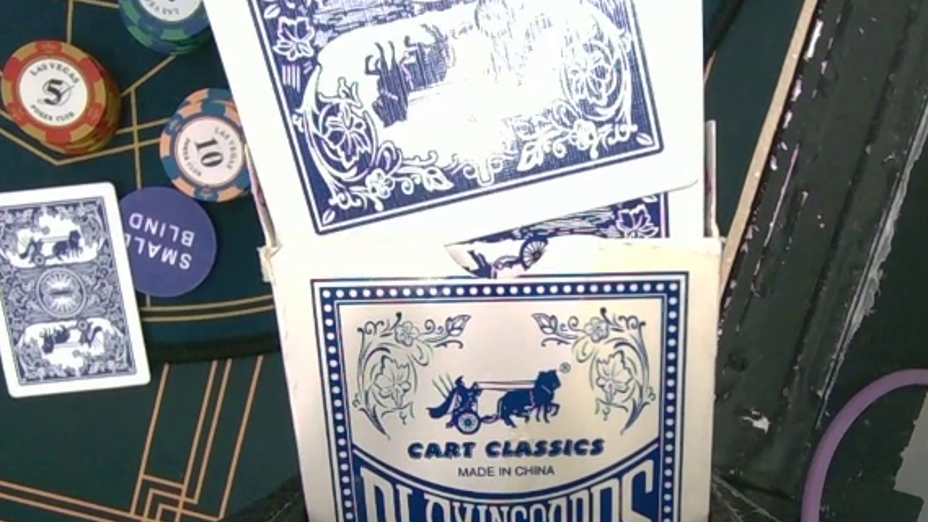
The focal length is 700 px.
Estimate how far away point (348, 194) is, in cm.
9.8
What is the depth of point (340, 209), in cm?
9.9
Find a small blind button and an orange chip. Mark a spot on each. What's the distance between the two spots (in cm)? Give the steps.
Small blind button: pixel (168, 240), depth ≈ 30.1 cm
Orange chip: pixel (59, 93), depth ≈ 27.8 cm
Offset in the image plane ≈ 6.4 cm
Depth offset = 30.1 − 27.8 = 2.3 cm
Total distance = √(offset in the image plane² + depth offset²) = √(6.4² + 2.3²) = 6.8 cm
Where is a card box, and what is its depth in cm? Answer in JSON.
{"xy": [503, 400], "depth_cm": 10.4}
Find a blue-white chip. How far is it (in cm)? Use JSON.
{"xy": [204, 147], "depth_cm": 28.5}
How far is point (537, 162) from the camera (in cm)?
9.7
